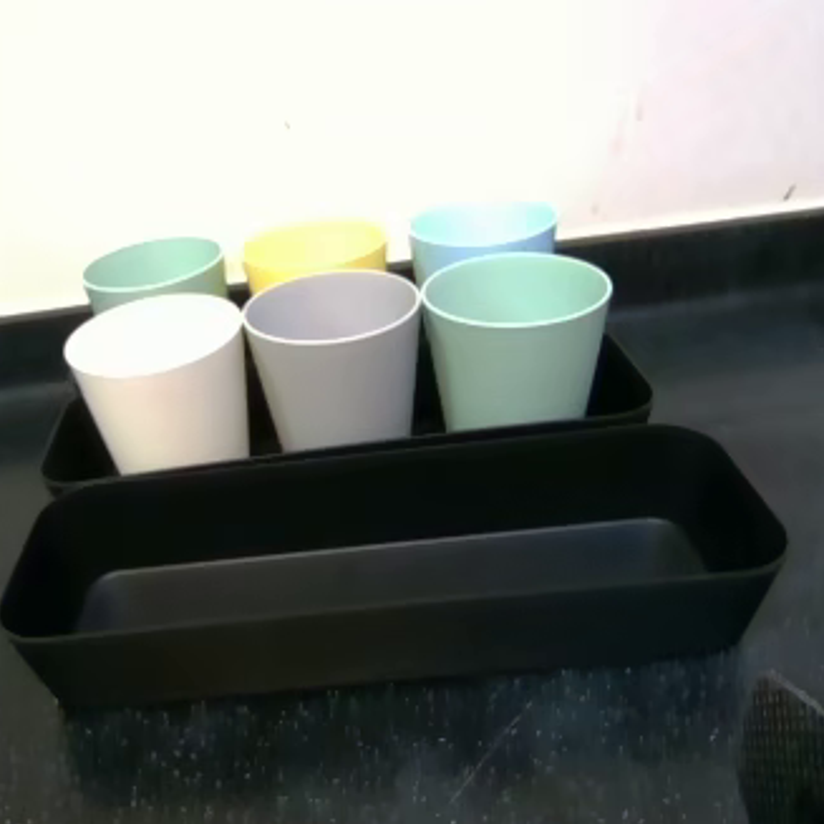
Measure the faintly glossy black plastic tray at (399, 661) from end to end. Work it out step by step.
Actual size ≈ 26.9 cm
Endpoints: (4, 596), (784, 528)
Size in pixels = √((784 − 4)² + (596 − 528)²) = 783 px
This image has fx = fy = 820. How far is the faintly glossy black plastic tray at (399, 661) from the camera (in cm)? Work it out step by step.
Distance from the camera = focal length × actual size / size in pixels = 820 × 26.9 / 783 = 28.2 cm
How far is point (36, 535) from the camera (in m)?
0.32
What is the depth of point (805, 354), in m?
0.44
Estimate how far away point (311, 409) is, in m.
0.34
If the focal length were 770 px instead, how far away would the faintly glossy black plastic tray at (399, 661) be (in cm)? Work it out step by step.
Distance from the camera = focal length × actual size / size in pixels = 770 × 26.9 / 783 = 26.5 cm
